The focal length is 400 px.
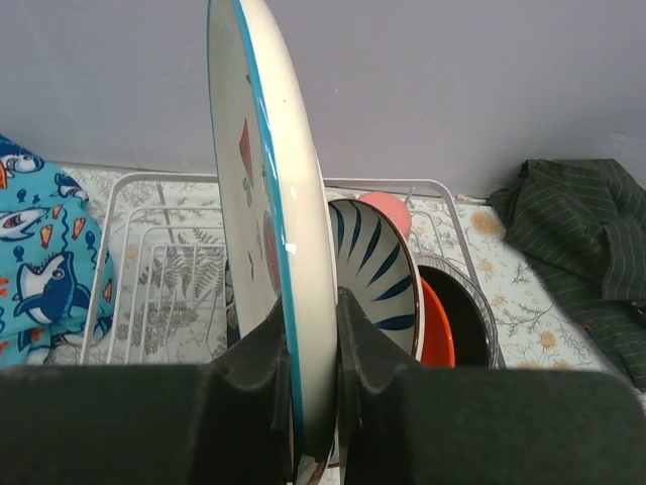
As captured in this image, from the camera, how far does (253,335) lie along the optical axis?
0.316 feet

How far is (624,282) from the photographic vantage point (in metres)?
0.431

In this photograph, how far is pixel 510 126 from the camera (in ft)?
1.548

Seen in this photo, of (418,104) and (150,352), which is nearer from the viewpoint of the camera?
(150,352)

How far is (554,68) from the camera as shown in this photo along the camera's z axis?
40.6 centimetres

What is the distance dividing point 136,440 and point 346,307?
0.092 m

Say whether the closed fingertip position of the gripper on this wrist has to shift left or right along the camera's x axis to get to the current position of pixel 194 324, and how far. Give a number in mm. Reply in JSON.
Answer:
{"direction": "left", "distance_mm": 127}

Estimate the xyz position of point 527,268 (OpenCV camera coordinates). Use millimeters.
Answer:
(260, 27, 503)

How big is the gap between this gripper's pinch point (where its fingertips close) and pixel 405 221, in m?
0.208

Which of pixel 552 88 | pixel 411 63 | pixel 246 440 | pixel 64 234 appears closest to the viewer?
pixel 246 440

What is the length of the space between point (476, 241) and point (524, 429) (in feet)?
1.689

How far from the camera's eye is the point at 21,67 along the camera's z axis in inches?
14.92

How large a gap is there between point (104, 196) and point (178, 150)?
0.099 metres

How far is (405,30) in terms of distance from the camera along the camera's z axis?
366 mm

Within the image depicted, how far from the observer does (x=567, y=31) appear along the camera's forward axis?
1.223ft

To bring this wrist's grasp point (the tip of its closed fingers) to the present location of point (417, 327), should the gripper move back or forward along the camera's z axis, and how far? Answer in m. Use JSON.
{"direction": "forward", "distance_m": 0.084}

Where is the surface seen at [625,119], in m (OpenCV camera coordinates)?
(0.359, -0.151, 0.466)

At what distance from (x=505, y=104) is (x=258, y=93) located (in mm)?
435

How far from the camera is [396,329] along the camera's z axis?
255 mm

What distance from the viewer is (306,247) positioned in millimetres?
86

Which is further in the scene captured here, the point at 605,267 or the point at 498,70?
the point at 605,267

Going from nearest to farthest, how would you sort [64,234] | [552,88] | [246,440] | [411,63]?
[246,440] → [64,234] → [411,63] → [552,88]

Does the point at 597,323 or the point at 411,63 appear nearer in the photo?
the point at 411,63

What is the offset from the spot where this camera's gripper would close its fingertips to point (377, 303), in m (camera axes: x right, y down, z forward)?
(0.039, 0.020, 0.129)

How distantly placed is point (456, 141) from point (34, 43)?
0.452 m

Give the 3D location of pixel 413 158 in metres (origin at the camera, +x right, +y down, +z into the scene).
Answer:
(0.115, -0.113, 0.506)

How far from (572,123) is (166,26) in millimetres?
459
